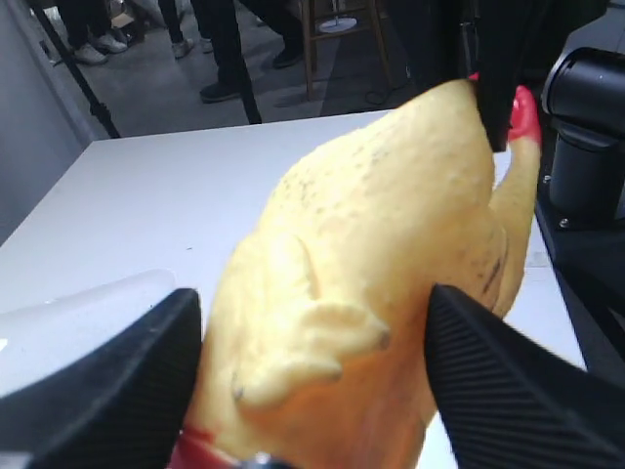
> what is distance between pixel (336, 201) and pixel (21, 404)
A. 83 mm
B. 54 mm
A
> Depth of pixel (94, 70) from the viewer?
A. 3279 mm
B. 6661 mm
A
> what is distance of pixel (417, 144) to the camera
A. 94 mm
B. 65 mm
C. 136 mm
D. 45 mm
C
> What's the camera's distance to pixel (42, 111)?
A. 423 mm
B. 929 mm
B
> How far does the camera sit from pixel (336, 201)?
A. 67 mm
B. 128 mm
B
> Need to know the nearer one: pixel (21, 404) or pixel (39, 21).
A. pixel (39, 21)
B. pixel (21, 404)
B
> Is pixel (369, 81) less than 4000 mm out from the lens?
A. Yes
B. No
A
